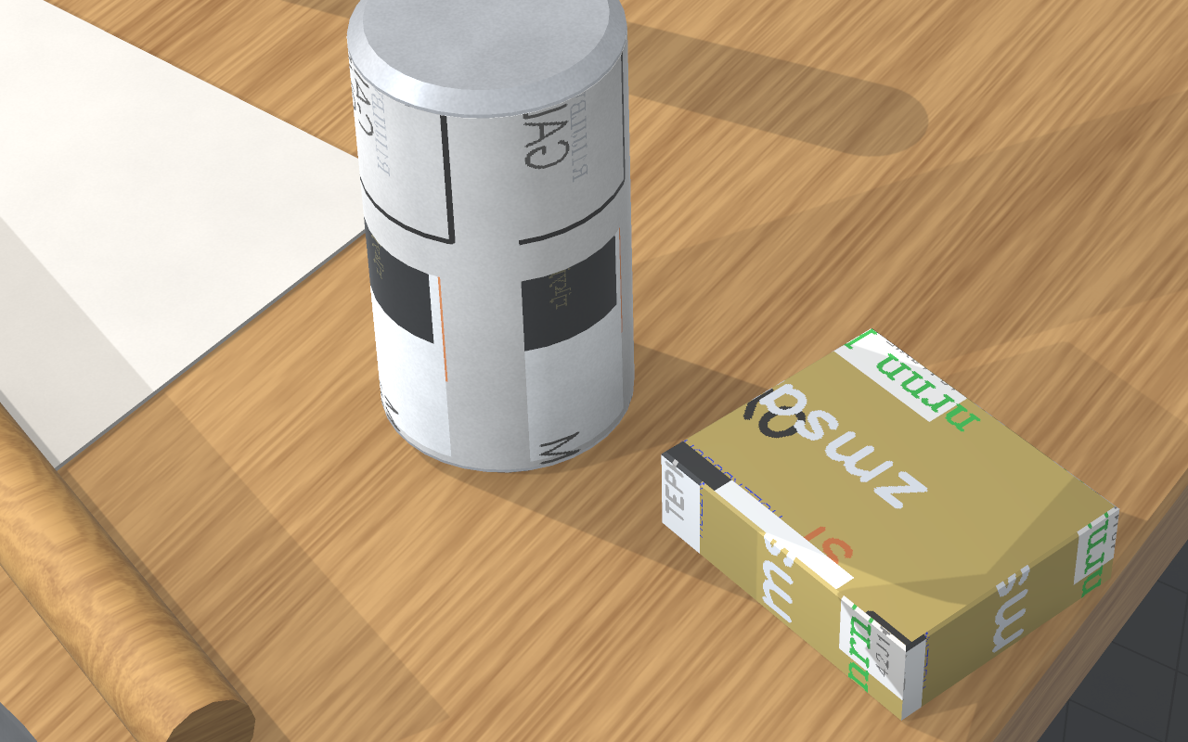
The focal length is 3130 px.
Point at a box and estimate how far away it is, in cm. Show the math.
Pixel: (888, 520)
Endpoints: (751, 400), (1030, 631)
Span in pixels = sqrt((1030 - 751)^2 + (631 - 400)^2) = 362 px
Actual span ≈ 9.0 cm
Depth = focal length * actual span / span in pixels = 3130 * 9.0 / 362 = 77.8 cm
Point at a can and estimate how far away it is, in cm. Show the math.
Pixel: (497, 223)
Endpoints: (366, 237), (630, 232)
Span in pixels = sqrt((630 - 366)^2 + (237 - 232)^2) = 264 px
Actual span ≈ 6.5 cm
Depth = focal length * actual span / span in pixels = 3130 * 6.5 / 264 = 77.1 cm
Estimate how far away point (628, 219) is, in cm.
76.9
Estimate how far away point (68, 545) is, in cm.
74.2
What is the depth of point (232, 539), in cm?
78.0
